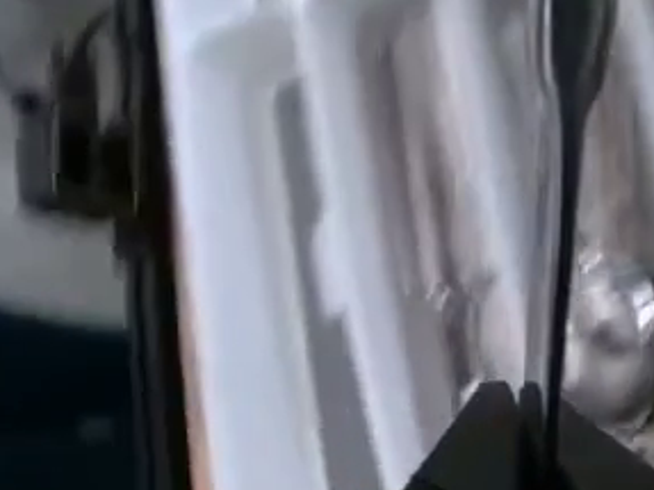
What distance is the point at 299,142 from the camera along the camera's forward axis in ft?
1.118

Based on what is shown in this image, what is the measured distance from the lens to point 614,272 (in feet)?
0.756

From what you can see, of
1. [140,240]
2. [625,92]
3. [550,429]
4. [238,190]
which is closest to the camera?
[550,429]

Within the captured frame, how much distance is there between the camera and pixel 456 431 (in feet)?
0.270

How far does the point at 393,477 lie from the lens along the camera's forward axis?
26.6 centimetres

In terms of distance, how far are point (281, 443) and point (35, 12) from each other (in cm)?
170.2

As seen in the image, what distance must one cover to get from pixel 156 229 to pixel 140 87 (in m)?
0.076

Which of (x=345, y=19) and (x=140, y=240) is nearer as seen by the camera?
(x=345, y=19)

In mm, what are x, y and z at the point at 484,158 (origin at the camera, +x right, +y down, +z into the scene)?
(55, -30, 254)

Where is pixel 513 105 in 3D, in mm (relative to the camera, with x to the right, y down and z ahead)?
(69, -51, 270)

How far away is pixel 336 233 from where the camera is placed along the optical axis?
28.4cm

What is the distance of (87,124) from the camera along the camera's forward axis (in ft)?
1.223

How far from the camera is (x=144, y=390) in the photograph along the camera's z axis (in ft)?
1.216

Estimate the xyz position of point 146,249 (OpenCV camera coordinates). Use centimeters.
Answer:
(-8.6, 0.3, 38.0)

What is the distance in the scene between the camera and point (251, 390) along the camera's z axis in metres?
0.301

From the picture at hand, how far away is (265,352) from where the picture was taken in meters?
0.312

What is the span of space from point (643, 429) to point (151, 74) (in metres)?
0.303

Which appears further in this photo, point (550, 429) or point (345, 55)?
point (345, 55)

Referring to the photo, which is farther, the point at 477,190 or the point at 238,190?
the point at 238,190

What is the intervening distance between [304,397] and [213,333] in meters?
0.048

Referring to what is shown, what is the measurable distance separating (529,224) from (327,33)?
0.113m

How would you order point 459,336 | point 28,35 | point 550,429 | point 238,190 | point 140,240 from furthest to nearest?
1. point 28,35
2. point 140,240
3. point 238,190
4. point 459,336
5. point 550,429

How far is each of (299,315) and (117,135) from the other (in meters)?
0.134
